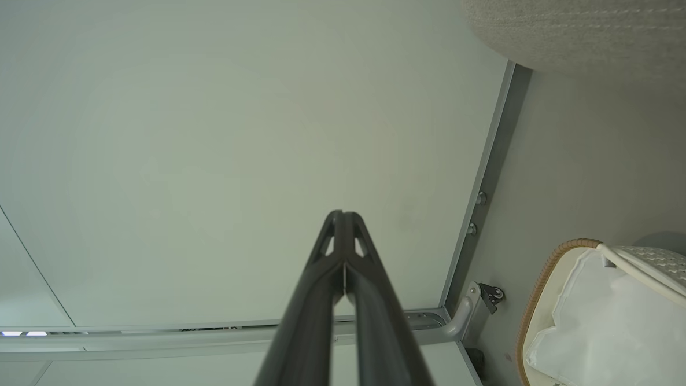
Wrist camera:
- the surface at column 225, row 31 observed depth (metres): 0.512
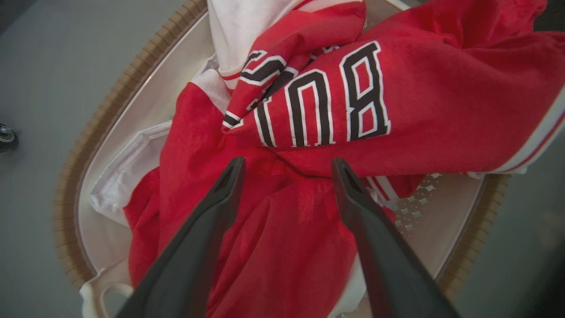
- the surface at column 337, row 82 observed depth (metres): 0.128
